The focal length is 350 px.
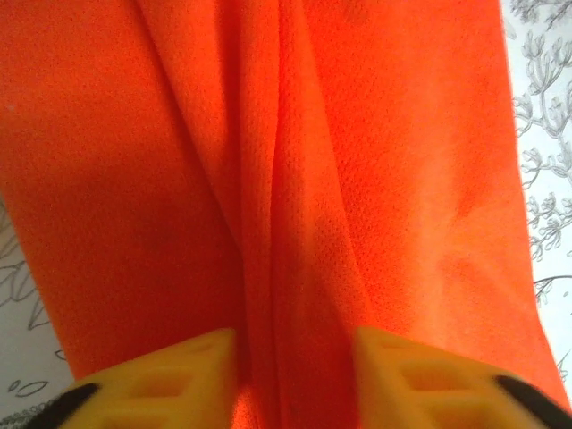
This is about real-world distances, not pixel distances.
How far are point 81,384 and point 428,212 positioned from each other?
10.5 cm

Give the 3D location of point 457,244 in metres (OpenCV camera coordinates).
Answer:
(0.061, 0.011, 0.125)

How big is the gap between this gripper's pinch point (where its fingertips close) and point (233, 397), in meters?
0.021

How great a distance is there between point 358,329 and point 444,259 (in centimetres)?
5.2

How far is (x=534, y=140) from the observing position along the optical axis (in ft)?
0.485

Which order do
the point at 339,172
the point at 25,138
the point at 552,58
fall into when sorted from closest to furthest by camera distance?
the point at 25,138 → the point at 339,172 → the point at 552,58

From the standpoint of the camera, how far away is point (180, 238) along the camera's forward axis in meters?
0.091

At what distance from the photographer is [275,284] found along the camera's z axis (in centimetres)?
9.3

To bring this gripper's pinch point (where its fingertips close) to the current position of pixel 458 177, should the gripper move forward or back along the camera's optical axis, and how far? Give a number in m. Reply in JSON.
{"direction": "forward", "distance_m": 0.027}

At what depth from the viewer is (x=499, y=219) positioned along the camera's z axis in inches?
5.14

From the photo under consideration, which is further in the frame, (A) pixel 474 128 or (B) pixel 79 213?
(A) pixel 474 128

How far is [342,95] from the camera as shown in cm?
10.3

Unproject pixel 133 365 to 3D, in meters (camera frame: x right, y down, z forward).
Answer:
(-0.032, 0.031, 0.071)

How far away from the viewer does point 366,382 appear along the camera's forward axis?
0.260 ft

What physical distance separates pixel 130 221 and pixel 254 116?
0.040 meters

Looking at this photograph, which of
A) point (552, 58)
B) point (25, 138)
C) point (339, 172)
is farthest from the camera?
point (552, 58)

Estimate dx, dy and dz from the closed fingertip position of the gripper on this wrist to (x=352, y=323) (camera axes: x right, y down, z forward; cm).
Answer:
(1.6, -0.5, 0.2)

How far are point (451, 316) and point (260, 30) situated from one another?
4.48 inches

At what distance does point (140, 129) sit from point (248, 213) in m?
0.034

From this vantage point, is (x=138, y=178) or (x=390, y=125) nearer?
(x=138, y=178)

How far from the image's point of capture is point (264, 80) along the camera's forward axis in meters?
0.089

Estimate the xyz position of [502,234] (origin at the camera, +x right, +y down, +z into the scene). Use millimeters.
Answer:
(82, 7, 132)

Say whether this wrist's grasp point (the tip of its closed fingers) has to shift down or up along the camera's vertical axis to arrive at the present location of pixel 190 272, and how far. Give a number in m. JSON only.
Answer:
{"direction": "up", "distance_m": 0.019}

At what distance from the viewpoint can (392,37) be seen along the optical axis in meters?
0.107

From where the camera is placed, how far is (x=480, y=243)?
0.128 m

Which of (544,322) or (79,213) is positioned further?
(544,322)

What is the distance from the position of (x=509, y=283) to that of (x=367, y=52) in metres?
0.104
